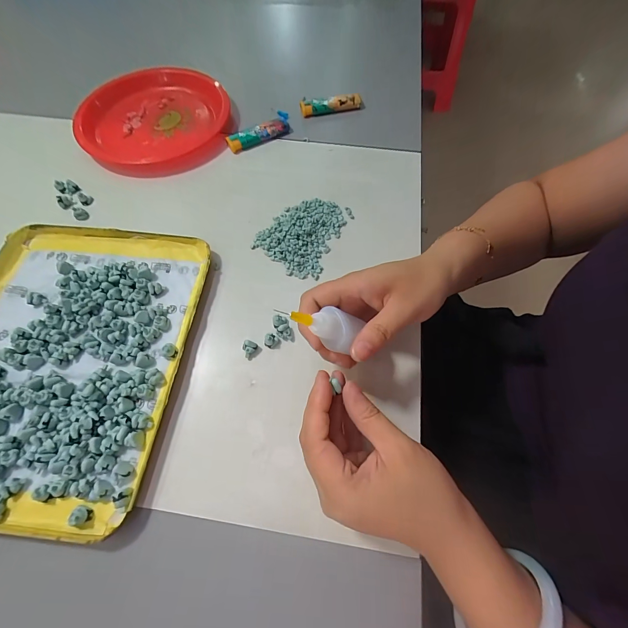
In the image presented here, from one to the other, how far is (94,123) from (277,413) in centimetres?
40.2

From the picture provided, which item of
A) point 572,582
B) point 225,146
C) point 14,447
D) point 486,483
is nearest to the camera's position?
point 572,582

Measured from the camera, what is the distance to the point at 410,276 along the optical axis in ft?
0.699

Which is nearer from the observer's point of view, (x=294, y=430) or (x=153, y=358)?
(x=294, y=430)

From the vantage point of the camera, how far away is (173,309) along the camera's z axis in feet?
0.921

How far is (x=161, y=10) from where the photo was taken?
0.704 meters

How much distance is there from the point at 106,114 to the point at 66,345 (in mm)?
306

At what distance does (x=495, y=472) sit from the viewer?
0.881 feet

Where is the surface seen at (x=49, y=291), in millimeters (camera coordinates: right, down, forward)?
(-246, -21, 288)

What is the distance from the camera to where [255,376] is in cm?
25.7

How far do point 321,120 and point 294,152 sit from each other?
2.92 inches

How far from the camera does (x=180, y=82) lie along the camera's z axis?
41.9cm

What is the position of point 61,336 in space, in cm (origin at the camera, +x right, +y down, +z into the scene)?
(-21.4, 1.9, 26.4)

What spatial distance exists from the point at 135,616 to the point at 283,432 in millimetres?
253

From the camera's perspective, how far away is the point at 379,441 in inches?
7.24

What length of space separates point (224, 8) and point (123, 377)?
737 millimetres

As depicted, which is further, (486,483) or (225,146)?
(225,146)

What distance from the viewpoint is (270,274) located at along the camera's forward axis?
303 millimetres

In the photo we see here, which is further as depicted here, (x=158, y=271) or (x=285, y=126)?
(x=285, y=126)

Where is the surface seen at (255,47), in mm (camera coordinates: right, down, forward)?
(-135, -618, 722)

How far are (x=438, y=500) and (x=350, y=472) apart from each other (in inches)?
2.01

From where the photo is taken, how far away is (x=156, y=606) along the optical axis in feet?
1.005

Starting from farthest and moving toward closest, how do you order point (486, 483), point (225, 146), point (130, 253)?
1. point (225, 146)
2. point (130, 253)
3. point (486, 483)
